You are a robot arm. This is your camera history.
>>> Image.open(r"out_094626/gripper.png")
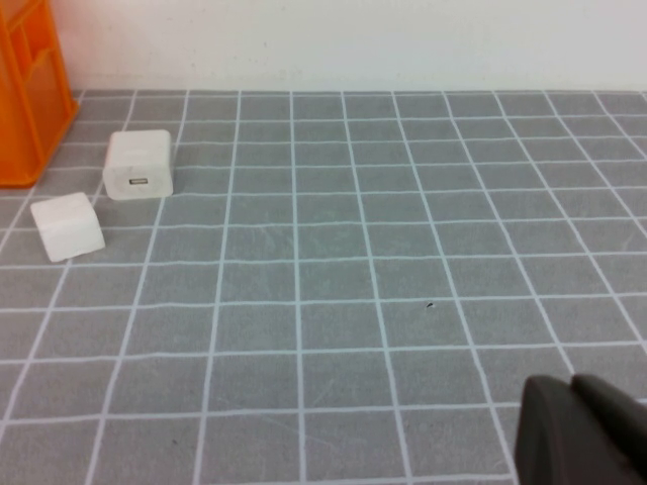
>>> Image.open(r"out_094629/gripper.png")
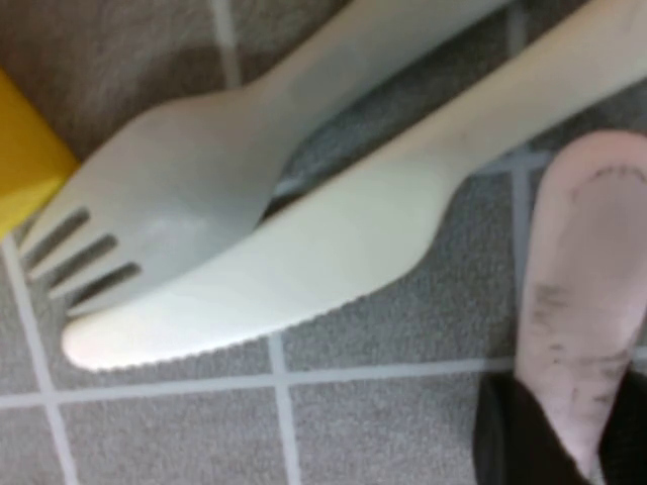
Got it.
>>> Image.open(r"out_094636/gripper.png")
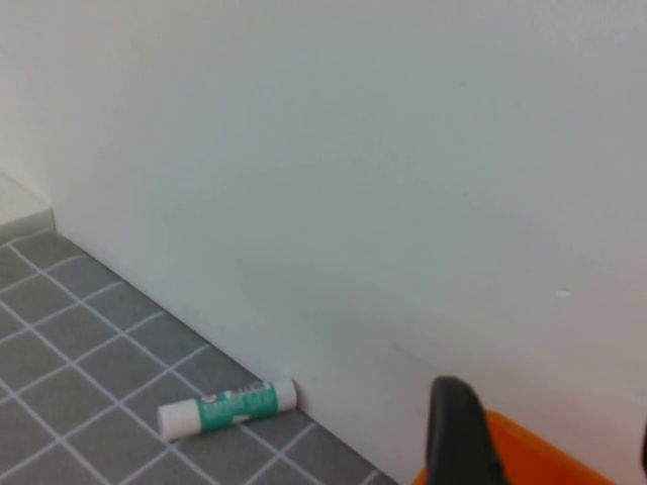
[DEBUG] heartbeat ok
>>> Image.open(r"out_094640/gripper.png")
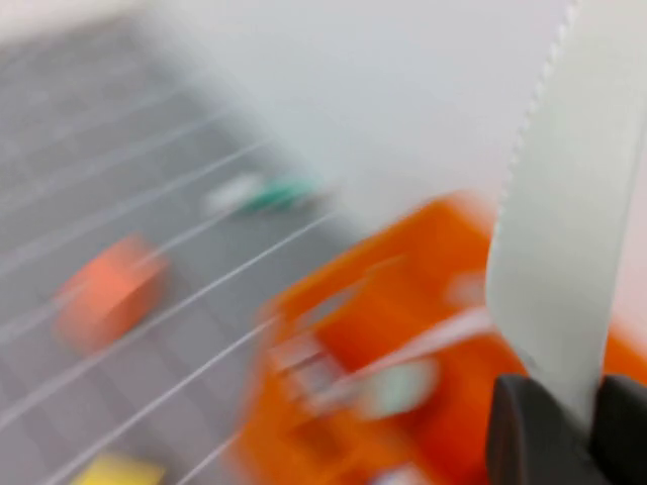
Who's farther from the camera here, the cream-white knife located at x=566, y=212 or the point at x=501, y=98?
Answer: The point at x=501, y=98.
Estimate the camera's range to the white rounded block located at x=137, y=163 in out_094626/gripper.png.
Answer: 47.6 cm.
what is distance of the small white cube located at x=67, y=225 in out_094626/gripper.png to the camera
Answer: 42.1 cm.
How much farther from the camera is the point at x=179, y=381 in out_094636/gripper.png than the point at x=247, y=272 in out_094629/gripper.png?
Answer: 26.9 cm.
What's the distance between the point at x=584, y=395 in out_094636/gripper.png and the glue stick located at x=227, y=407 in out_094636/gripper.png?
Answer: 19.7 cm.
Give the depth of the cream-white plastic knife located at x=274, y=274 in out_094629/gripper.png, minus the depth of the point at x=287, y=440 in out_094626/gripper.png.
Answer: -22.3 cm.
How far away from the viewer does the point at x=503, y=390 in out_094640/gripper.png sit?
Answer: 10.9 cm.
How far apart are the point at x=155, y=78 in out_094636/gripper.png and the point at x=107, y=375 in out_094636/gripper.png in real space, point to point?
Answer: 17.7 cm.
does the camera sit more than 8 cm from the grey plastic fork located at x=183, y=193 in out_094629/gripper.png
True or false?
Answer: True.
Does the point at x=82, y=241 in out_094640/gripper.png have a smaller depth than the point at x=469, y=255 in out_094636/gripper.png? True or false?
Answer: False.
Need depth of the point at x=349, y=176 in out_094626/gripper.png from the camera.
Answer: 53.2 cm.
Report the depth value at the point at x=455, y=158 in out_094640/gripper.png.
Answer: 41.1 cm.
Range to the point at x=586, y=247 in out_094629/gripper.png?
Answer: 10.0 cm.
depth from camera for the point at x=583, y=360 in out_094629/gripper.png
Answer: 10.7 cm.
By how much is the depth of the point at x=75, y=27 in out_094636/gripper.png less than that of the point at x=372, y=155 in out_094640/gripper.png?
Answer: 10.0 cm.
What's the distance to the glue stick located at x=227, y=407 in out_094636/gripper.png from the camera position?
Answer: 36.2 cm.
